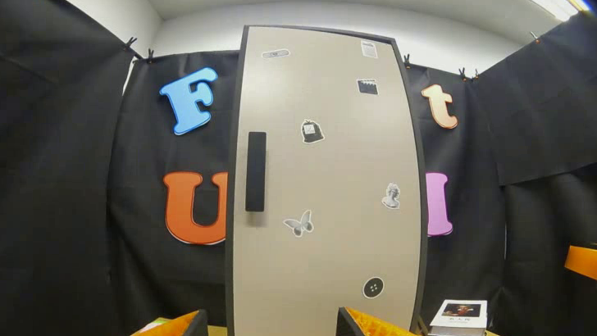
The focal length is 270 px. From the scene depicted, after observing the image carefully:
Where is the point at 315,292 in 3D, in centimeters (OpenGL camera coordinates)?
(3.3, -24.9, -41.4)

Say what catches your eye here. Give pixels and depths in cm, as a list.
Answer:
- beige cabinet (323, 195): 46.7 cm
- black handle (255, 170): 45.5 cm

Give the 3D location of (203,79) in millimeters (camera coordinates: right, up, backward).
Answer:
(-417, 471, -1079)

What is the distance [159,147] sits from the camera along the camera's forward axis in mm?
950

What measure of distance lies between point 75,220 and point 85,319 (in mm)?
438

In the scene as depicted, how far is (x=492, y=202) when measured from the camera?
95.2 cm

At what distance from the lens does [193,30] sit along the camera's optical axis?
158.3 cm

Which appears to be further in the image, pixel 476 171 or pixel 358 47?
pixel 476 171

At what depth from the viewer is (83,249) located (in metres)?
0.669

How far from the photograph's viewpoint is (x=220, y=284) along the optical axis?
791 millimetres

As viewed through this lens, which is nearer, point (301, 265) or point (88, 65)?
point (301, 265)

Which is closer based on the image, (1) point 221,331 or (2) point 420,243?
(2) point 420,243

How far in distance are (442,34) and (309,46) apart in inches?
60.91

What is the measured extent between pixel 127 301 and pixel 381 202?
1024 mm

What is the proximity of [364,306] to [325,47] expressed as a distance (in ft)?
2.091

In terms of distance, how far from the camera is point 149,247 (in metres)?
0.811

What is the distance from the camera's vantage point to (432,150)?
106.7cm

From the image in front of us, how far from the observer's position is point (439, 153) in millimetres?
1059
